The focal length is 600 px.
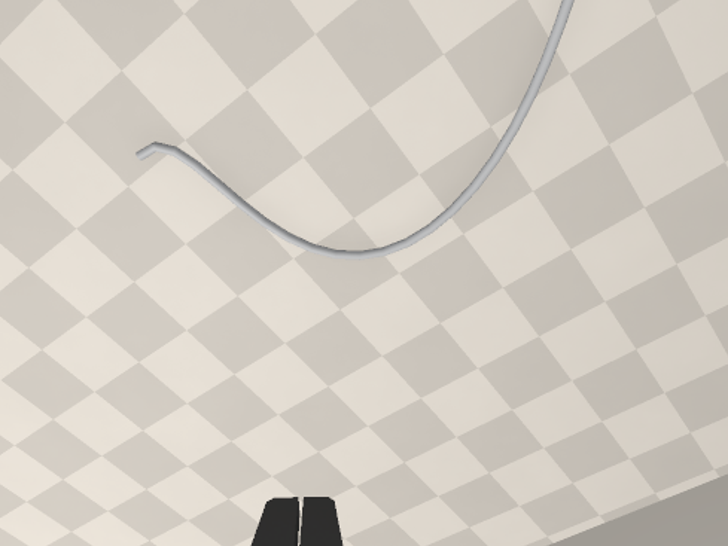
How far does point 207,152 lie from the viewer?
0.395 meters

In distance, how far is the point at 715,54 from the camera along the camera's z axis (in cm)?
35.6

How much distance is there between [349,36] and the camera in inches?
14.01

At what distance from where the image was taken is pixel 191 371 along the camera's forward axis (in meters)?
0.491

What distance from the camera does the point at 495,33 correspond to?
1.158 feet

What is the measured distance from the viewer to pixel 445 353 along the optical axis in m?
0.474

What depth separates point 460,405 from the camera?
0.502 metres

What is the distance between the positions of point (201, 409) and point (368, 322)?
0.169 metres

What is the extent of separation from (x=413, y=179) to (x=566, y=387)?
0.726 ft

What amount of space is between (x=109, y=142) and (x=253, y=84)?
0.345 ft

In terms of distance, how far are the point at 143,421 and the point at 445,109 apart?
36.3 cm

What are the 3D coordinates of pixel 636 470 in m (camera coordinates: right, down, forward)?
(0.241, 0.175, 0.536)

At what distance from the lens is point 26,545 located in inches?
24.18

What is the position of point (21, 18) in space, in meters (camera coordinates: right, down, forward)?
(-0.202, -0.150, 0.355)

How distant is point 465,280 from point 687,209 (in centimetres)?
15.5

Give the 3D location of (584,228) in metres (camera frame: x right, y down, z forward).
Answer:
(0.152, -0.031, 0.416)

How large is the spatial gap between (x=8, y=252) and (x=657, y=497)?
582 millimetres

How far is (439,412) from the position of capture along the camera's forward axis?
0.507 metres
